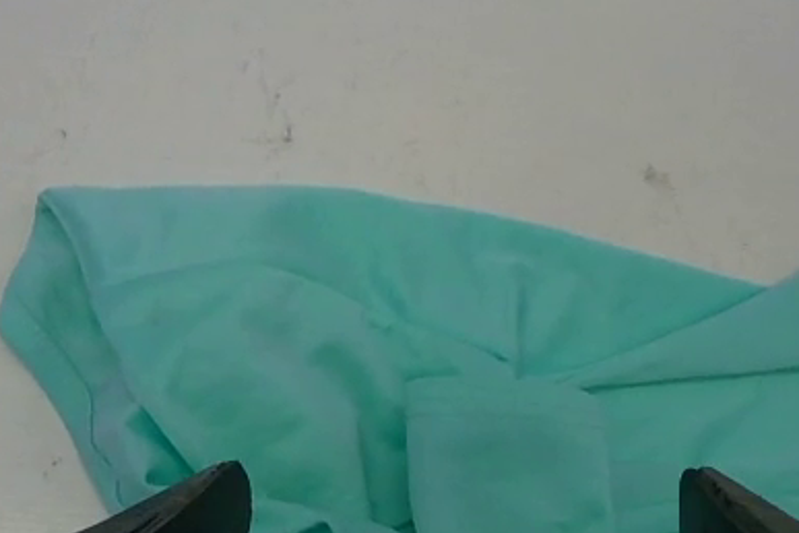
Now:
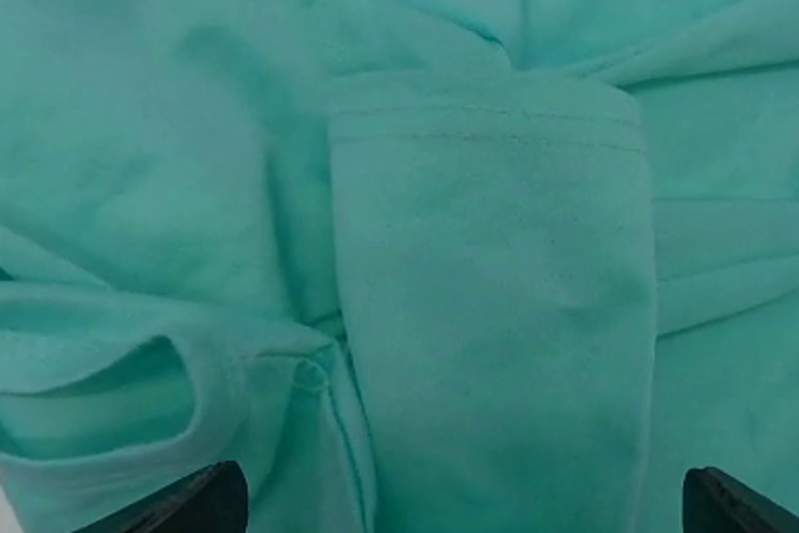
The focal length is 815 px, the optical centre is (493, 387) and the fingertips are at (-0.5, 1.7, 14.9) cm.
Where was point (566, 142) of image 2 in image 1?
[554, 421]
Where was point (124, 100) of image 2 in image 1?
[286, 385]
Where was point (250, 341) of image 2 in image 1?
out of view
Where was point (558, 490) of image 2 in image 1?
out of view
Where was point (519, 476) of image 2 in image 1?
out of view
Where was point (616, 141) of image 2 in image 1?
[584, 421]
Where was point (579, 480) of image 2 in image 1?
out of view
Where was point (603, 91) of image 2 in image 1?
[574, 391]
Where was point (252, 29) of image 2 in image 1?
[356, 347]
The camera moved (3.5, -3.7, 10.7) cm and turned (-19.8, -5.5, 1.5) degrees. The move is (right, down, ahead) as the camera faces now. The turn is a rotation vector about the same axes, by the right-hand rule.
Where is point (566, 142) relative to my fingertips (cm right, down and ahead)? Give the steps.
Match in image 1: (554, 421)
Lens distortion: small
Corrected for the turn = (554, 421) rotated by (19.8, 5.5, -1.5) degrees = (636, 127)
Shift in x = 636 - 566 = 70 px
Pixels from centre = 636 - 493 = 143 px
Depth = (focal length × move right - pixels from centre × move ahead) / shift = (815 × 3.5 - 143 × 10.7) / 70 = (2852.5 - 1530.1) / 70 = 1322.4 / 70 = 18.9 cm
Right of the camera = (x - centre x) × depth / focal length = (566 - 493) × 18.9 / 815 = 1.7 cm
Down from the camera = (y - centre y) × depth / focal length = (142 - 387) × 18.9 / 815 = -5.7 cm
From the fingertips = (right, down, depth) - fingertips = (1.7, -5.7, 18.9) - (-0.5, 1.7, 14.9) = (2.2, -7.4, 4.0) cm
If I closed now, would that point be between the fingertips? no
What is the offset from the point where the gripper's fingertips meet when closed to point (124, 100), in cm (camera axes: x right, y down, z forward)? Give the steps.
Match in image 1: (286, 385)
Lens distortion: small
Corrected for the turn = (286, 385) rotated by (19.8, 5.5, -1.5) degrees = (354, 99)
Shift in x = 354 - 124 = 230 px
Pixels from centre = 354 - 493 = -139 px
Depth = (focal length × move right - pixels from centre × move ahead) / shift = (815 × 3.5 - (-139) × 10.7) / 230 = (2852.5 - (-1487.3)) / 230 = 4339.8 / 230 = 18.9 cm
Right of the camera = (x - centre x) × depth / focal length = (124 - 493) × 18.9 / 815 = -8.6 cm
Down from the camera = (y - centre y) × depth / focal length = (100 - 387) × 18.9 / 815 = -6.7 cm
From the fingertips = (right, down, depth) - fingertips = (-8.6, -6.7, 18.9) - (-0.5, 1.7, 14.9) = (-8.1, -8.4, 4.0) cm
If I closed now, would that point be between the fingertips? no
